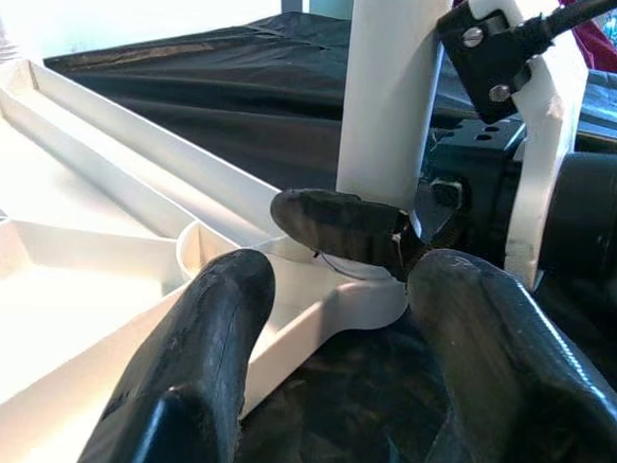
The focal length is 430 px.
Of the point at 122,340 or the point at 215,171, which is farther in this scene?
the point at 215,171

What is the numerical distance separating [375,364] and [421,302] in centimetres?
9.6

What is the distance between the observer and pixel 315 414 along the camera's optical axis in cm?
16.3

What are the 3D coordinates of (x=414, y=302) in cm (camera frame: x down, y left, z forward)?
(1.6, -2.4, 9.8)

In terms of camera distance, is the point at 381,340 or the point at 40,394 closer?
the point at 40,394

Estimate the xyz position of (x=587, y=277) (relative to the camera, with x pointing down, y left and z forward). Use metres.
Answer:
(0.015, -0.094, 0.146)

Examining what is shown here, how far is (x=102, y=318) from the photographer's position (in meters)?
0.183

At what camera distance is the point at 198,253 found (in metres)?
0.204

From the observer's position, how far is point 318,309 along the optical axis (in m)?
0.173

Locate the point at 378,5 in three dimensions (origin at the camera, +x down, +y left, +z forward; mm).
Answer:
(-75, -23, 142)

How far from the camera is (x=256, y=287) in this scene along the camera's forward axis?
89 millimetres

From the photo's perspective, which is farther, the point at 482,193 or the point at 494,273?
the point at 482,193

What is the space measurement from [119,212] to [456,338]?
21.4cm

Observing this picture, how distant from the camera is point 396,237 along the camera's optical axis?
0.156 metres

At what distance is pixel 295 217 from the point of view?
17.9cm

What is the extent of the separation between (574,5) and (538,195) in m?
0.054

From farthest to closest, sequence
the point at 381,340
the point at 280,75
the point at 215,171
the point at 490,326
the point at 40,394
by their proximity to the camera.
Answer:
the point at 280,75, the point at 215,171, the point at 381,340, the point at 40,394, the point at 490,326

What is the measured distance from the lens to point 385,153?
0.165 metres

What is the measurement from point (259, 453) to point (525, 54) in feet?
0.507

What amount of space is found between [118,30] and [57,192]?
426 millimetres

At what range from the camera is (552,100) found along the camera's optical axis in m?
0.130

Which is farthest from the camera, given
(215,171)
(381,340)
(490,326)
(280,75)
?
(280,75)

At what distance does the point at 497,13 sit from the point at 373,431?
145mm
